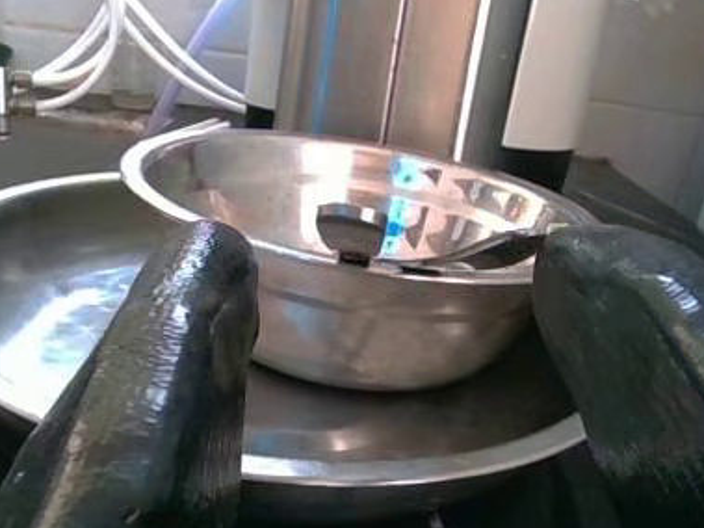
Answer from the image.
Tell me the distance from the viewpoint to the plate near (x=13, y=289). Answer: 211 mm
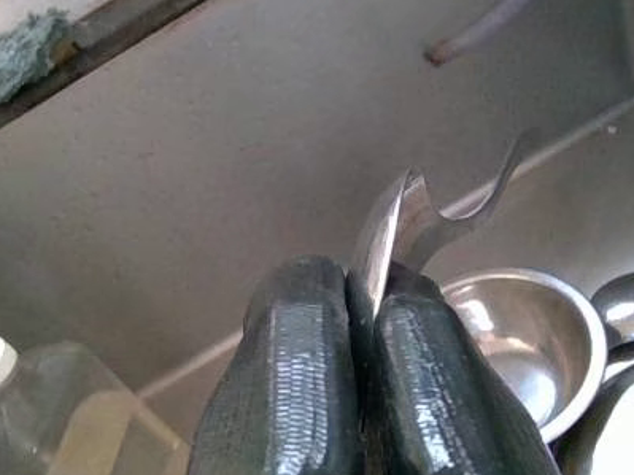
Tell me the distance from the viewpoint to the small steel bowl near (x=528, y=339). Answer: 343 mm
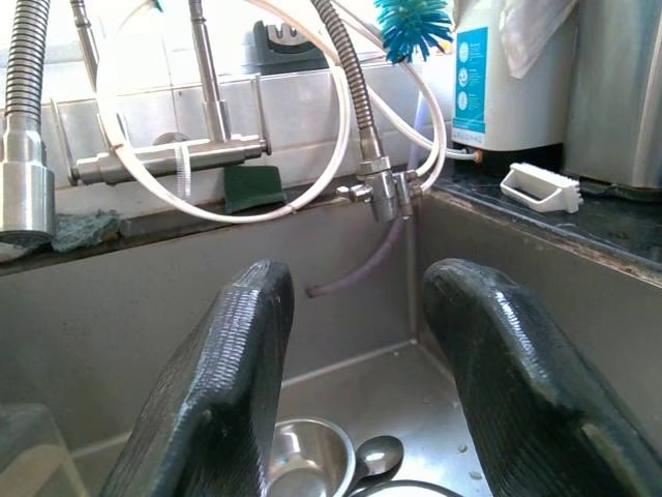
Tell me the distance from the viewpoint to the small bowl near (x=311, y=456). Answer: 390 mm
